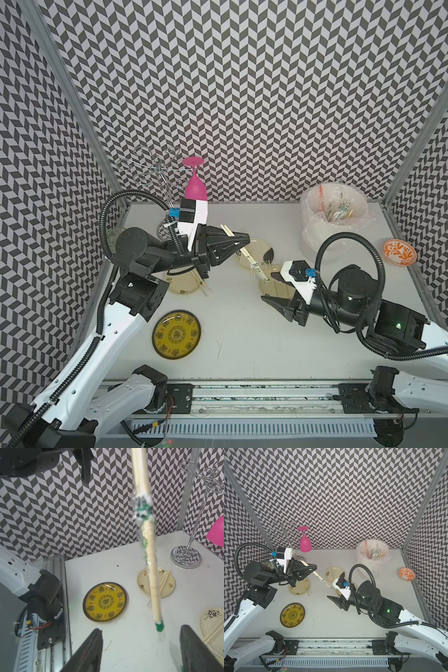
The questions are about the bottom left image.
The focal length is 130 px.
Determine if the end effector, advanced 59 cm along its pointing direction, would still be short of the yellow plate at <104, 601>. no
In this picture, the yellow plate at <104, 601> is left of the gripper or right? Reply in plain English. The yellow plate at <104, 601> is positioned to the gripper's left.
